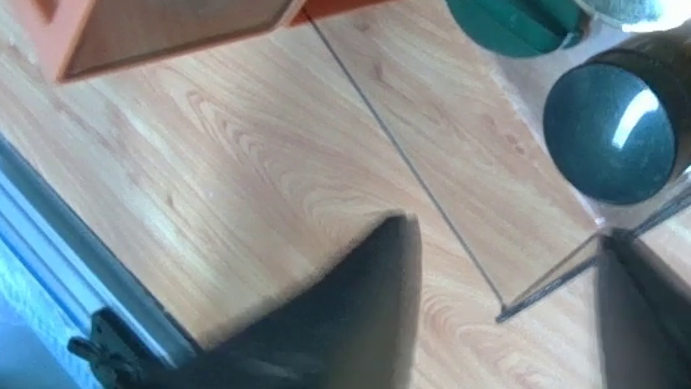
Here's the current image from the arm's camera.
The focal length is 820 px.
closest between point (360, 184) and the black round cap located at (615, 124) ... The black round cap located at (615, 124)
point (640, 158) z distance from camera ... 23.2 cm
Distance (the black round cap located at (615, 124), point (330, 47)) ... 16.5 cm
